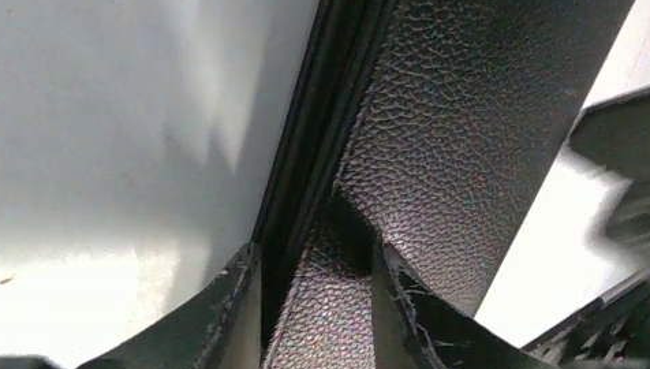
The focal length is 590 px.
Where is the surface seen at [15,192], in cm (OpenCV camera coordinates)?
(-5.7, 0.1, 10.8)

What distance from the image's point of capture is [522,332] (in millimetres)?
337

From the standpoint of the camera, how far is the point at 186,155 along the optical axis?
128mm

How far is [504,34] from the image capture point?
15.2 centimetres

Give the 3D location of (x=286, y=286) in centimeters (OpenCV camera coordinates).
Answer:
(-1.0, 2.6, 14.8)

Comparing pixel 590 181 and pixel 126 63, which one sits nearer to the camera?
pixel 126 63

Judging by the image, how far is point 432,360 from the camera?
2.94 inches

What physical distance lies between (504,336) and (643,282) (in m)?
0.20

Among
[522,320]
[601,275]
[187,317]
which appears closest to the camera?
[187,317]

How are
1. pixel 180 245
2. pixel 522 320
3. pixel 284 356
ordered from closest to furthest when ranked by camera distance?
pixel 180 245 < pixel 284 356 < pixel 522 320

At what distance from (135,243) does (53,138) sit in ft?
0.11

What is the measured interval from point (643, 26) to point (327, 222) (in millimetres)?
176

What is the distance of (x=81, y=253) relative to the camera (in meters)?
0.12

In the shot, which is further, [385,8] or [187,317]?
[385,8]

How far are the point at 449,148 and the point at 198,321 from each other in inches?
3.62

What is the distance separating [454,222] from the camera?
17.9 centimetres

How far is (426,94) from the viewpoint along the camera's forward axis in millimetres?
143

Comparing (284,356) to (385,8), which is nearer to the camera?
(385,8)

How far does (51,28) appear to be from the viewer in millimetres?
97

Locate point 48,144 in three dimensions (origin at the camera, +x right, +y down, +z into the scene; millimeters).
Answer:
(-50, -7, 107)

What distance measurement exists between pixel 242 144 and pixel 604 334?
37.9cm

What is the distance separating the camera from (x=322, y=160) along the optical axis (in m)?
0.14

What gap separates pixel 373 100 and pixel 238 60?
0.103 ft
